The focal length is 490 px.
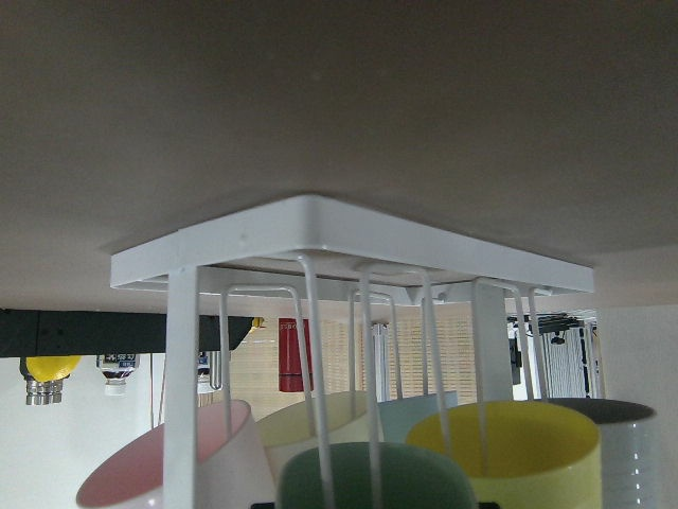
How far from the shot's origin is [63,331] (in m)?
0.513

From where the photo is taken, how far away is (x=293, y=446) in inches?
9.00

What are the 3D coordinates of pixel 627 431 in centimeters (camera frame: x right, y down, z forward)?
(12.6, 7.6, 21.5)

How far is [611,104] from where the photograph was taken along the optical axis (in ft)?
0.272

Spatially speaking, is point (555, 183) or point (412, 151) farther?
point (555, 183)

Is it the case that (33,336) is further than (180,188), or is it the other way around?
(33,336)

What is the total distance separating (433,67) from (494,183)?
0.200 ft

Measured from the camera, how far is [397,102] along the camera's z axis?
0.266 feet

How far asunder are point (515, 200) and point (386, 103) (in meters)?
0.074

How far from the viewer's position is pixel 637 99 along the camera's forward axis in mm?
81

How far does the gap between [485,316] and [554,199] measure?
194 mm

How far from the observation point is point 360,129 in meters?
0.092

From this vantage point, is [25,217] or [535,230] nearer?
[25,217]

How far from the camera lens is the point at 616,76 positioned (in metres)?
0.074

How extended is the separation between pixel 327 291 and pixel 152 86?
24.2 centimetres

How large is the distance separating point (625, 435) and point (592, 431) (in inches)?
1.61

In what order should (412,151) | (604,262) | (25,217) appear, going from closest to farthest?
(412,151), (25,217), (604,262)

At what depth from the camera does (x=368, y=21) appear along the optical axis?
60mm

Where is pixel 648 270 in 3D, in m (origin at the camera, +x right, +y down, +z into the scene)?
(0.194, 0.008, 0.309)

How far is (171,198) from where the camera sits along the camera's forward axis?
0.132m

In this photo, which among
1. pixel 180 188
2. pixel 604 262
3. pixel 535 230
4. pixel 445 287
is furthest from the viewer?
pixel 445 287

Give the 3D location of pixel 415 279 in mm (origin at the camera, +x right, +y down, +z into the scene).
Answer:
(51, 15, 327)
